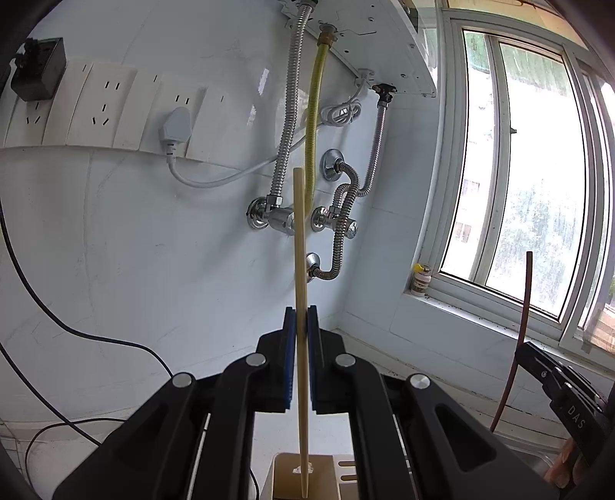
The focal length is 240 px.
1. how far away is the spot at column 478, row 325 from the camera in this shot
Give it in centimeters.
43.8 cm.
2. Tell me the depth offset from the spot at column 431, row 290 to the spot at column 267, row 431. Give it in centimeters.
-24.0 cm.
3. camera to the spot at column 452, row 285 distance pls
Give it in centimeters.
53.9 cm.
